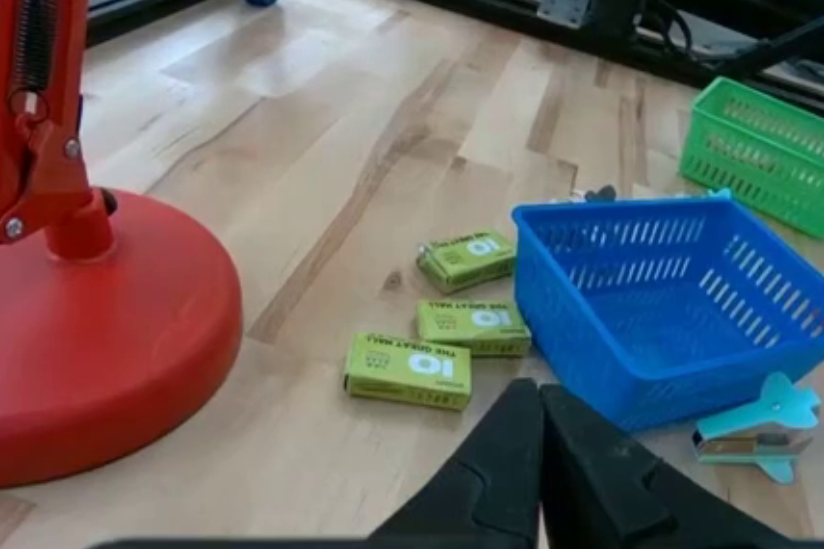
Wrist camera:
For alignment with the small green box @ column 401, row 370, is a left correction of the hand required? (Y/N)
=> Y
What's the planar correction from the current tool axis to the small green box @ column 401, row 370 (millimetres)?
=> Move 49 millimetres to the left and 77 millimetres down.
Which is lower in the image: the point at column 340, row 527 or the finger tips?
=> In the image, the point at column 340, row 527 appears lower than the finger tips.
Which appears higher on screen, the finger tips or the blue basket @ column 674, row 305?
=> In the picture, the blue basket @ column 674, row 305 appears higher than the finger tips.
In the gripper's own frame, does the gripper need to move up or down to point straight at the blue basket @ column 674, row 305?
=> For pointing at the blue basket @ column 674, row 305, the required vertical shift in the gripper's own frame is down.
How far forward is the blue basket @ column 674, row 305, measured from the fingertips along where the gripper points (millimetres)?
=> About 281 millimetres.
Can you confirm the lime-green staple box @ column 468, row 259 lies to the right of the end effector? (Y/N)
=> N
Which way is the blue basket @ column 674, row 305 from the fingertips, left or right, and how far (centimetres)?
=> It's 11.4 centimetres to the right.
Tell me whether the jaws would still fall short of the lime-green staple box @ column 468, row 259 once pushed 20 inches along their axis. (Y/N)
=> N
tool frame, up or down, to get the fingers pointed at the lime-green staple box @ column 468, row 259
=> Move down.
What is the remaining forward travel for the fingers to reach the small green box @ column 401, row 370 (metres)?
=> About 0.173 metres along the axis.
